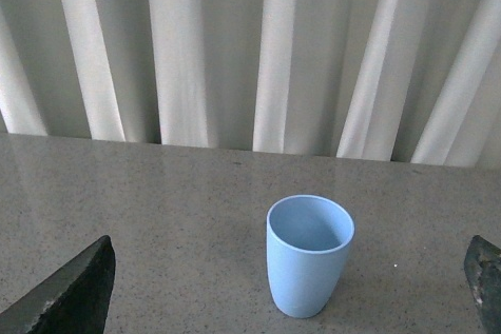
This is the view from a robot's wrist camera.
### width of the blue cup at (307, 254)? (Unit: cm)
About 7.1 centimeters

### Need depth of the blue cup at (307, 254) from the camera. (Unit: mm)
About 348 millimeters

